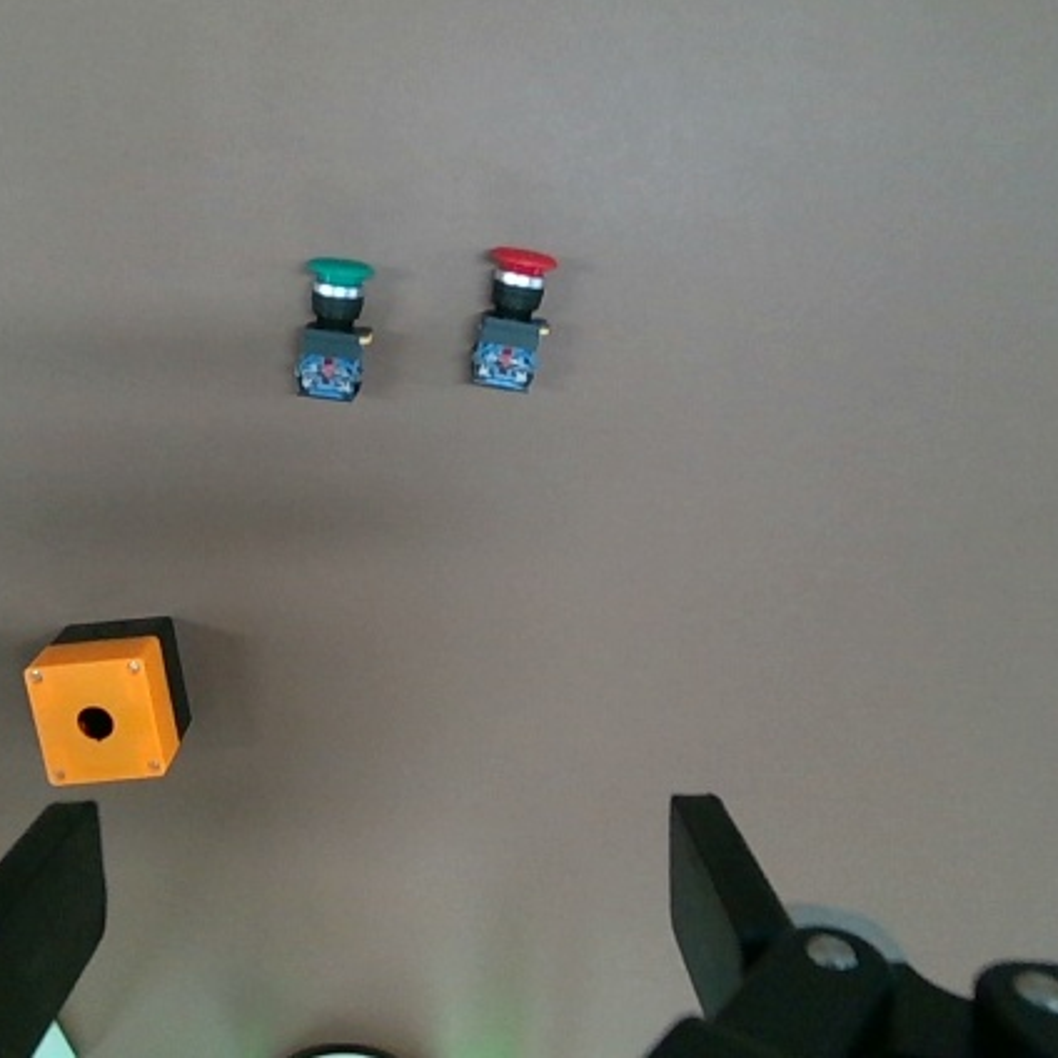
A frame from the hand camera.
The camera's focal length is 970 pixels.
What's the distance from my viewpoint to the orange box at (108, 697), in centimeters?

56.7 centimeters

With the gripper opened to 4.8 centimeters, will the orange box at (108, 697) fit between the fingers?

no

